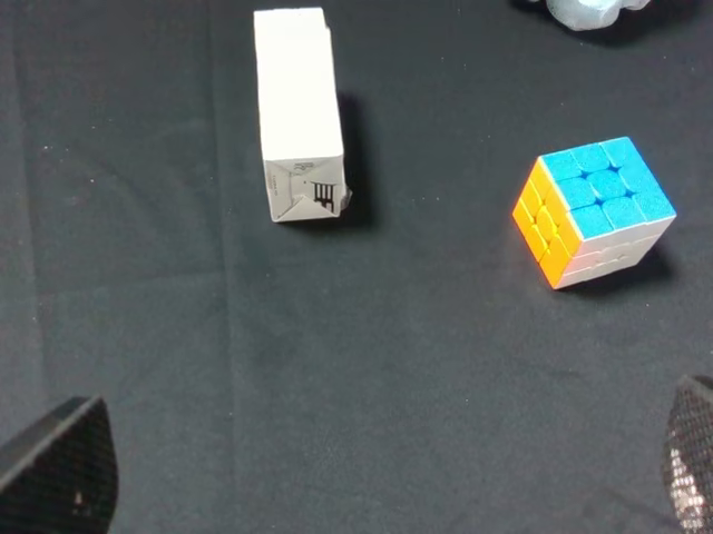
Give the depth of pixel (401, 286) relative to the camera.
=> 0.392 m
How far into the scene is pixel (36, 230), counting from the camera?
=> 0.400 m
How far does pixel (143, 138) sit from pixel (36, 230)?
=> 0.088 m
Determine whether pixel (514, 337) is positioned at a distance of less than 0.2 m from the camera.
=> No
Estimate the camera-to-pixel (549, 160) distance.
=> 0.373 m
